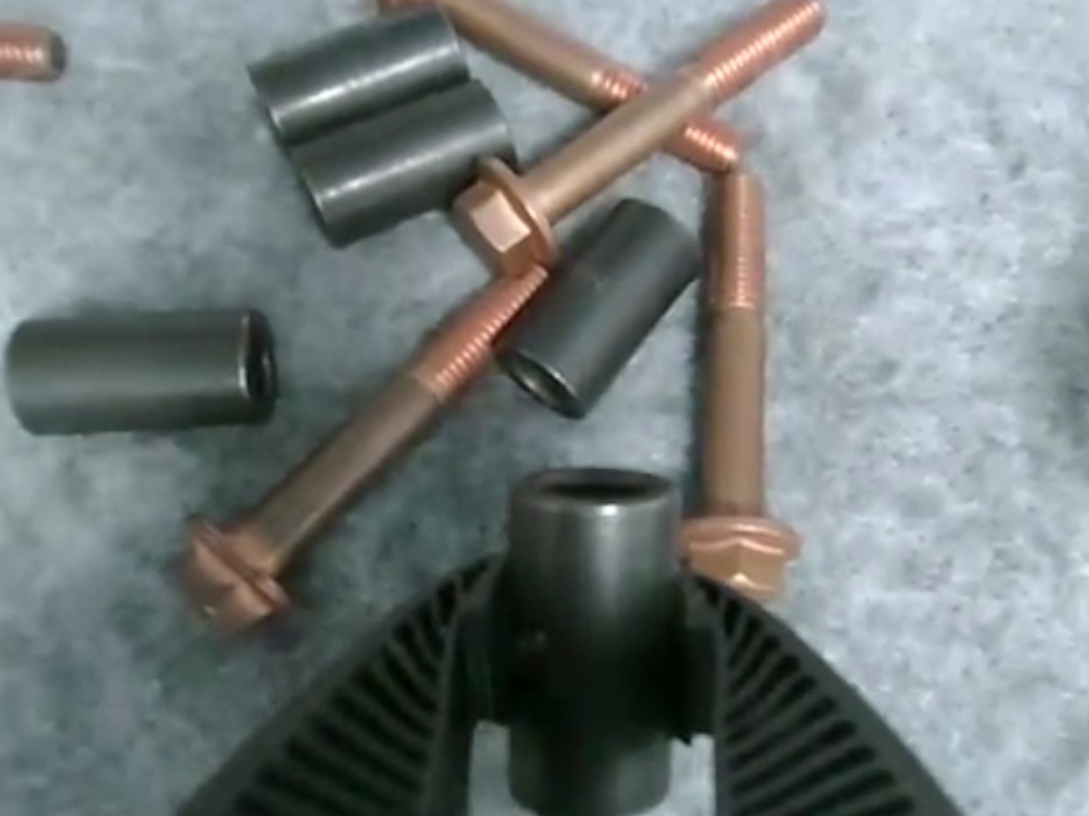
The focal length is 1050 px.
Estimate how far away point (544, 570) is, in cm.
11.6
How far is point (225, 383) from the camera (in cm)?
15.3
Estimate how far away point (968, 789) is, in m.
0.155
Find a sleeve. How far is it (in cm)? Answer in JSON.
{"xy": [591, 709], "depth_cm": 11.6}
